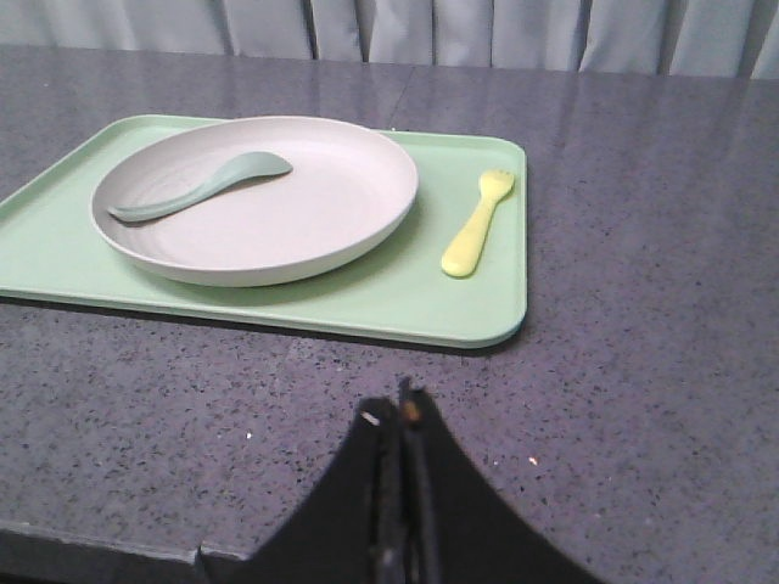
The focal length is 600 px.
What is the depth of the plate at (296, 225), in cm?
39.4
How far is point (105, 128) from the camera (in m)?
0.546
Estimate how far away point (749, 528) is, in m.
0.247
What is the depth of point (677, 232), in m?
0.425
